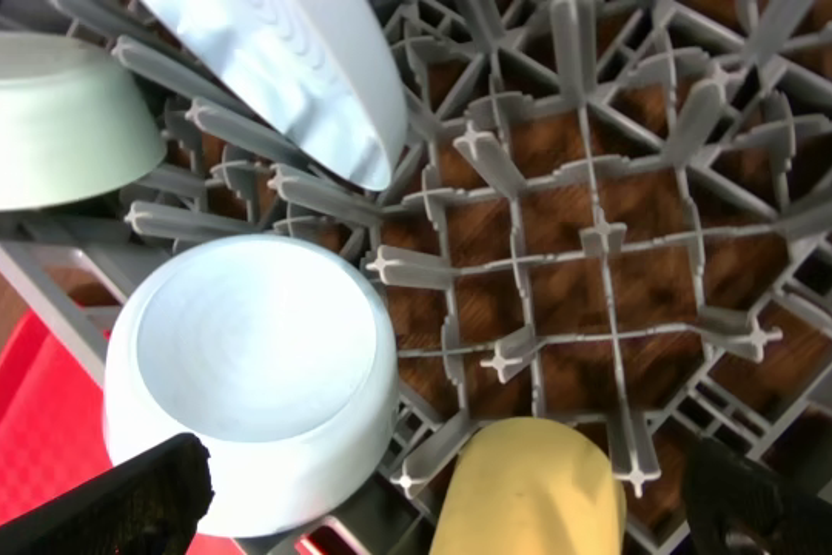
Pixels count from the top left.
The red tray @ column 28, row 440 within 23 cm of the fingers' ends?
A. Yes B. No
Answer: B. No
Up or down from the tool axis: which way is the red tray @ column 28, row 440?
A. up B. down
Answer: B. down
